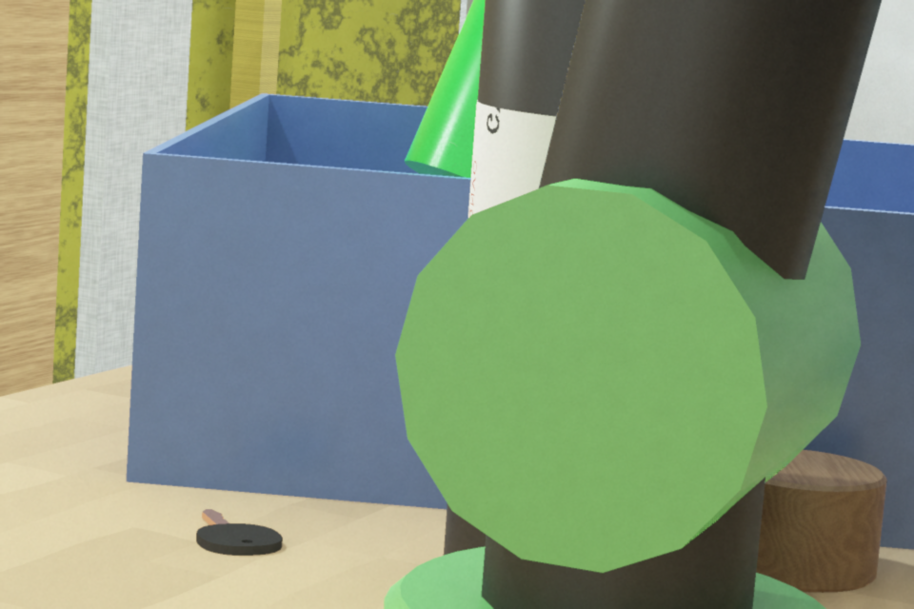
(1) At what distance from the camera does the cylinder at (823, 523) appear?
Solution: 752 millimeters
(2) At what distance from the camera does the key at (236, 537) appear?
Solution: 760 millimeters
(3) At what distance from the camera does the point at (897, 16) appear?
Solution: 1566 millimeters
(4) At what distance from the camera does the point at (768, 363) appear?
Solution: 538 millimeters
